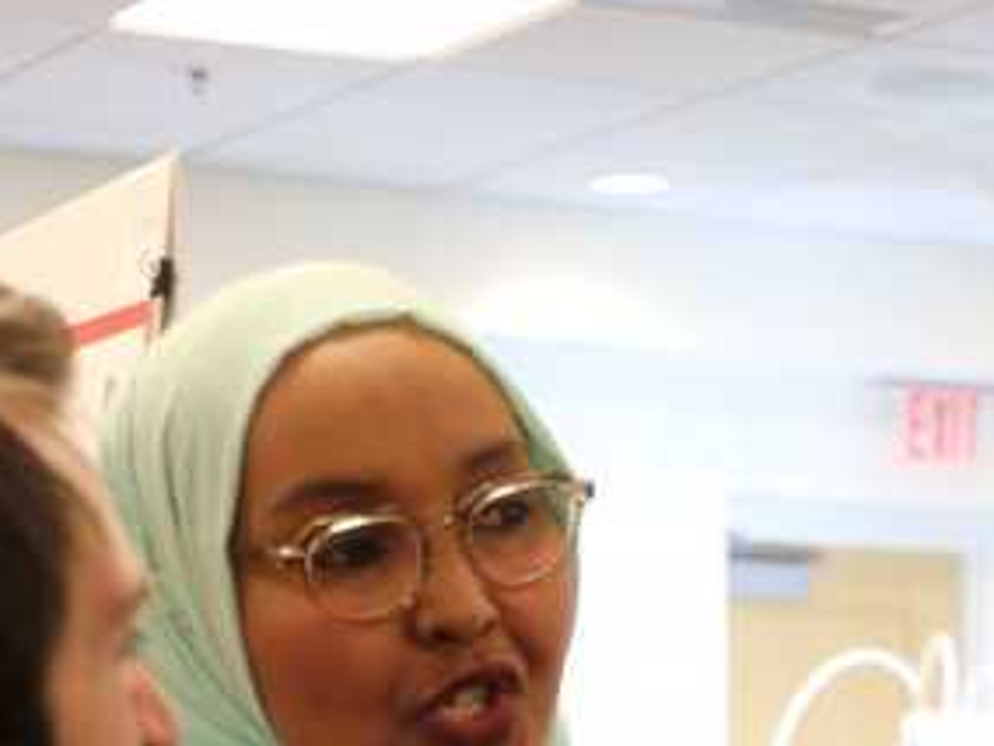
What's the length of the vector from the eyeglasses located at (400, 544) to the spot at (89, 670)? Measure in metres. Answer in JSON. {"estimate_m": 0.382}
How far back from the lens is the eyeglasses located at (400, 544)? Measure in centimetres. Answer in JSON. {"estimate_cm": 192.2}
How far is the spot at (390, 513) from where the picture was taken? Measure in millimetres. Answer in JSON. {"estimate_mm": 1924}
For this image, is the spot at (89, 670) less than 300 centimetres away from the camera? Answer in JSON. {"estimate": true}
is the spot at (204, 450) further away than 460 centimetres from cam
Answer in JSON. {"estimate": false}
